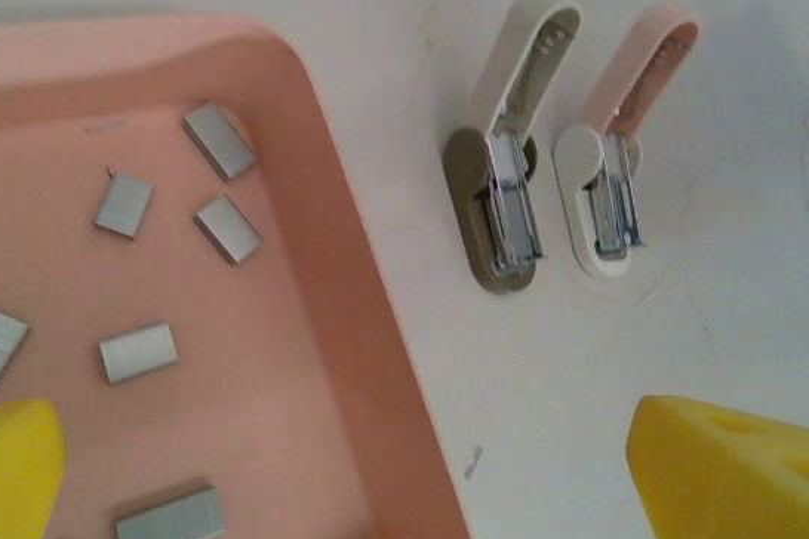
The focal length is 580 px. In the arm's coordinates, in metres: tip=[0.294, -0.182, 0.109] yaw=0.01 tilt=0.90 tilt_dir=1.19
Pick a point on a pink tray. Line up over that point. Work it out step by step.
Pink tray: at (291, 407)
Spot straight below the gripper: (211, 428)
Error right in the image ≈ 0.025 m
Error up in the image ≈ 0.007 m
Image right, in the arm's axes = (cos(yaw), sin(yaw)) = (cos(0.01), sin(0.01)) = (1.000, 0.010)
Image up, in the arm's axes = (-sin(yaw), cos(yaw)) = (-0.010, 1.000)
Move = error right × image right + error up × image up = 0.025 × (1.000, 0.010) + 0.007 × (-0.010, 1.000) = (0.025, 0.007) m
Goal = tip + move = (0.294, -0.182) + (0.025, 0.007) = (0.319, -0.175) m
Distance to move = √(0.025² + 0.007²) = 0.026 m
Lined up before moving (within 0.02 m)? 0.026 ≥ 0.02, so no
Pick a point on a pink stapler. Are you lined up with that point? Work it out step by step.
Pink stapler: at (599, 151)
Spot straight below the gripper: (211, 428)
Error right in the image ≈ 0.151 m
Error up in the image ≈ 0.109 m
Image right, in the arm's axes = (cos(yaw), sin(yaw)) = (cos(0.01), sin(0.01)) = (1.000, 0.010)
Image up, in the arm's axes = (-sin(yaw), cos(yaw)) = (-0.010, 1.000)
Move = error right × image right + error up × image up = 0.151 × (1.000, 0.010) + 0.109 × (-0.010, 1.000) = (0.150, 0.111) m
Goal = tip + move = (0.294, -0.182) + (0.150, 0.111) = (0.444, -0.071) m
Distance to move = √(0.150² + 0.111²) = 0.187 m
Lined up (within 0.02 m)? 0.187 ≥ 0.02, so no
